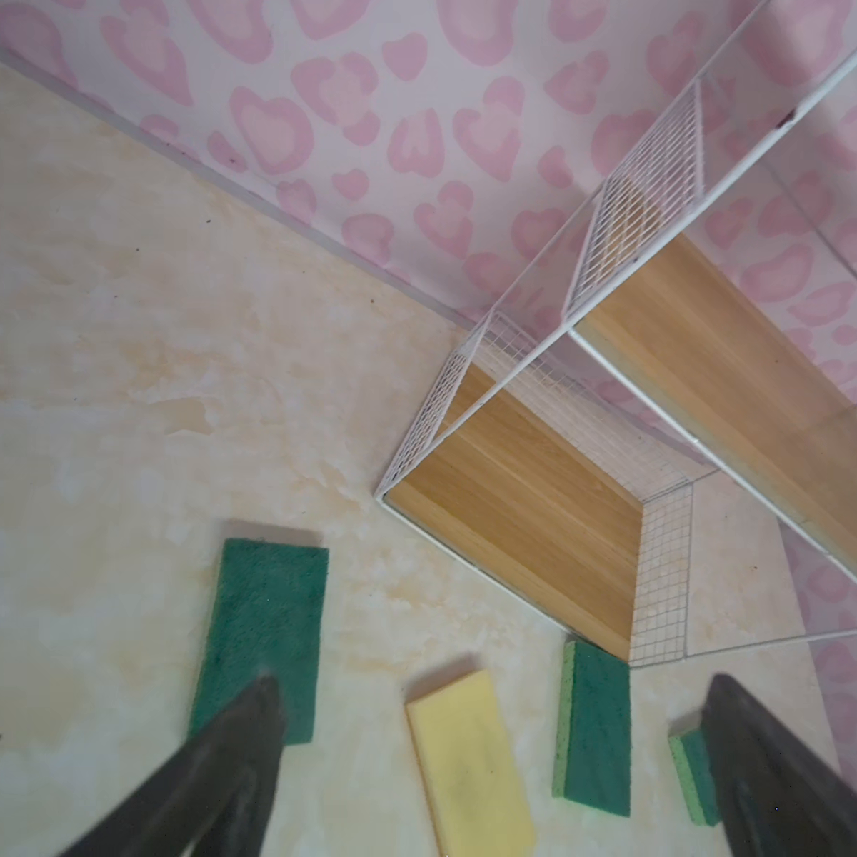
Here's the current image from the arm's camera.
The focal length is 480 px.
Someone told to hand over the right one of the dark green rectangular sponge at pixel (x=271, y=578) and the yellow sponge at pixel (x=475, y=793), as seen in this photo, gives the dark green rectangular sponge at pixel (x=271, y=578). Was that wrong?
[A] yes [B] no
A
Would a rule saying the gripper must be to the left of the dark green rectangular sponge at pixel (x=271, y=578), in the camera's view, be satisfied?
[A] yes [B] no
B
